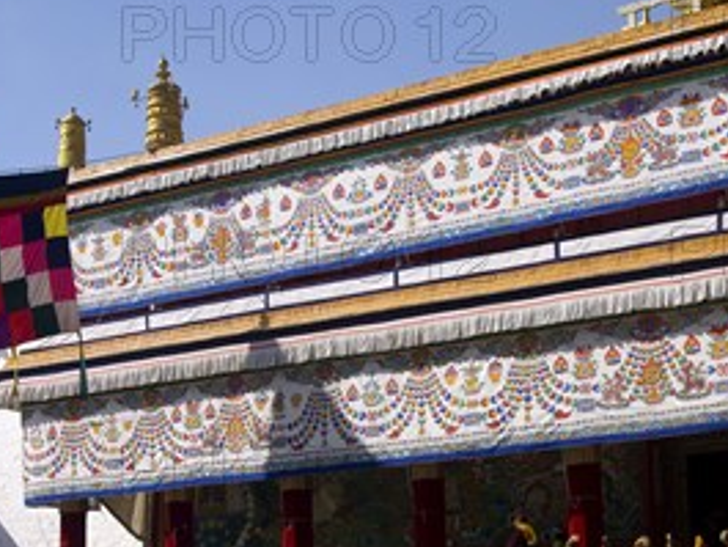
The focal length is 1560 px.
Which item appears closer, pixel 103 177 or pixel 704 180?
pixel 704 180

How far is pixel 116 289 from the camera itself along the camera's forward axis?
1914 cm

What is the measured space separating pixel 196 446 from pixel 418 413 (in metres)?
2.89

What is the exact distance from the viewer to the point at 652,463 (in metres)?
16.6

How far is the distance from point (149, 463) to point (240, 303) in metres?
2.10

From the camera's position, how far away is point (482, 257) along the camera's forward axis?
16514 mm

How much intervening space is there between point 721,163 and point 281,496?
20.2ft

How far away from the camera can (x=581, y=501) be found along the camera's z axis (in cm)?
1512

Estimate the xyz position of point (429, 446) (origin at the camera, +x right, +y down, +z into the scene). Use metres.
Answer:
(0.66, 1.74, 15.69)

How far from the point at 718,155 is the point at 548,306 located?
7.28 feet

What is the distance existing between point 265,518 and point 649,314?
6525 mm

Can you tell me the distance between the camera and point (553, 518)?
16960mm

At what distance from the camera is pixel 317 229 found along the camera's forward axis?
58.2ft

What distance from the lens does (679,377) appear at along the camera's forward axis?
46.8 ft

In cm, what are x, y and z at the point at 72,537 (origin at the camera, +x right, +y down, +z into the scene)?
(-353, 319, 1888)

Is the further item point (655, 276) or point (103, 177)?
point (103, 177)

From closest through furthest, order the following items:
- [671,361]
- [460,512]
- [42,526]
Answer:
[671,361] → [460,512] → [42,526]

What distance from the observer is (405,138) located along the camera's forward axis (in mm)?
17231

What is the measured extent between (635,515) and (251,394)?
171 inches

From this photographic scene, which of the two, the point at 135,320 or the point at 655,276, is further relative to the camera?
the point at 135,320

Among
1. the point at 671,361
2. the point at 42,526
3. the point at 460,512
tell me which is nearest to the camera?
the point at 671,361

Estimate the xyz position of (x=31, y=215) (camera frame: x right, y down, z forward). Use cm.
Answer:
(-290, -50, 1371)

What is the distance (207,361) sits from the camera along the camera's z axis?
17304 millimetres
